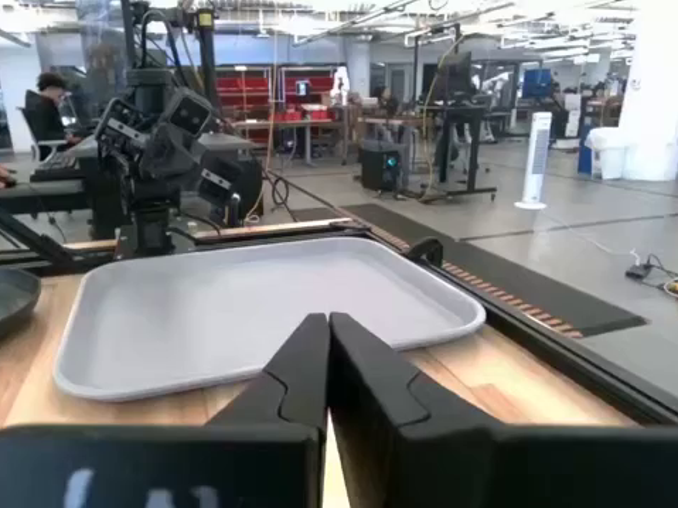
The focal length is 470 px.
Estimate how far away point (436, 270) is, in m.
0.65
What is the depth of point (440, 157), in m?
4.97
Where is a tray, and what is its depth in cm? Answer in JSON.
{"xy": [183, 319], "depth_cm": 55.0}
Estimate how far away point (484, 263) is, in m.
3.23
